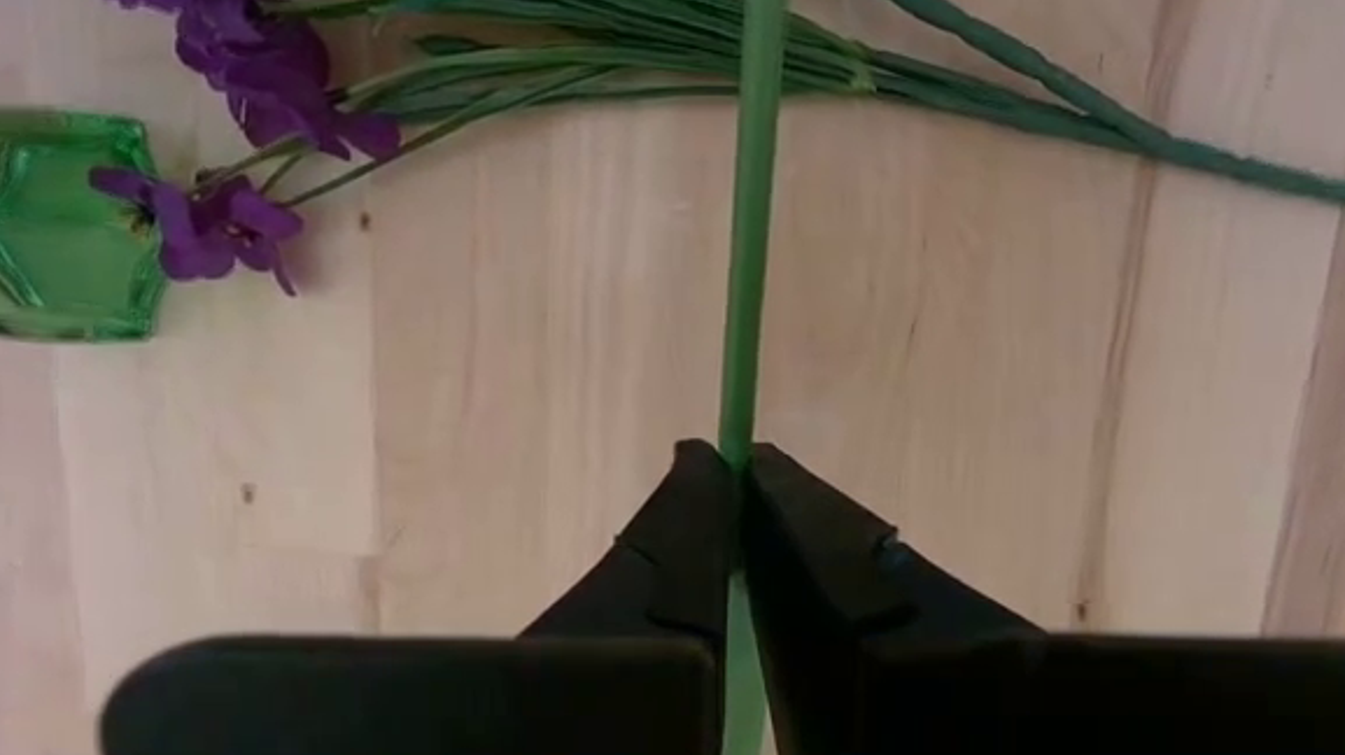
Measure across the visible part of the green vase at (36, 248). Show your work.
Real span: about 6.0 cm
Endpoints: (36, 110), (36, 339)
Span in pixels = 339 - 110 = 229 px
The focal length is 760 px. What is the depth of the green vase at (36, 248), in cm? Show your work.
Depth = focal length * real span / span in pixels = 760 * 6.0 / 229 = 19.9 cm
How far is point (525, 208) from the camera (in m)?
0.191
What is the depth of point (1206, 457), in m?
0.185
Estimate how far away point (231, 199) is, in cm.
18.6
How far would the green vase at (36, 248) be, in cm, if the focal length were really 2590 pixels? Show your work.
Depth = focal length * real span / span in pixels = 2590 * 6.0 / 229 = 67.9 cm
